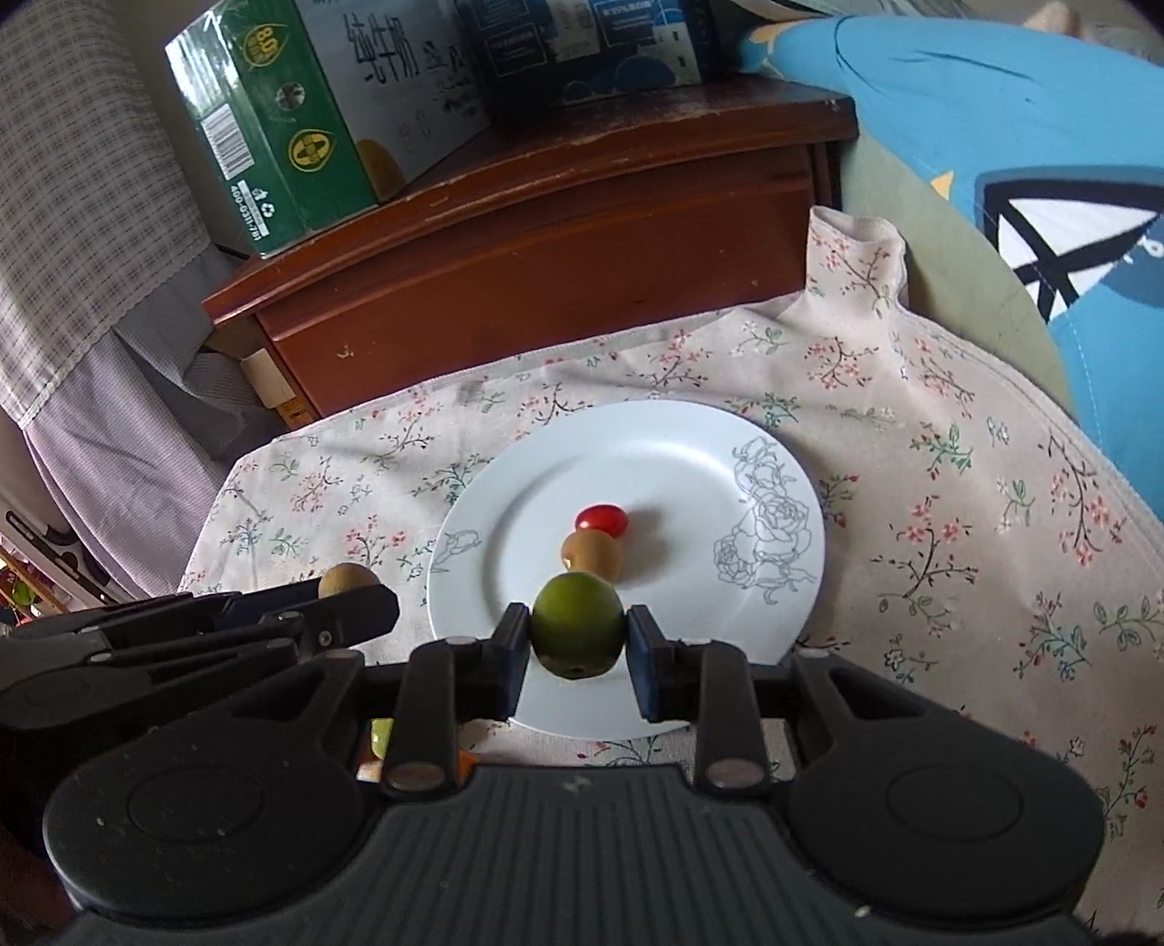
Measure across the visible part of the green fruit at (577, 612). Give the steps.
Physical span ≈ 2.8 cm
Edge pixels: (577, 572), (577, 678)
Apparent span = 678 − 572 = 106 px
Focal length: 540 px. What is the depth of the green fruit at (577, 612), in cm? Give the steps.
Depth = focal length × physical span / apparent span = 540 × 2.8 / 106 = 14.3 cm
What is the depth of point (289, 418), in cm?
59.9
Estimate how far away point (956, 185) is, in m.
0.174
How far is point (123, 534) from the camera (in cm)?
52.5
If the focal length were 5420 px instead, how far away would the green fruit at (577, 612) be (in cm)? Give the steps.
Depth = focal length × physical span / apparent span = 5420 × 2.8 / 106 = 143.2 cm
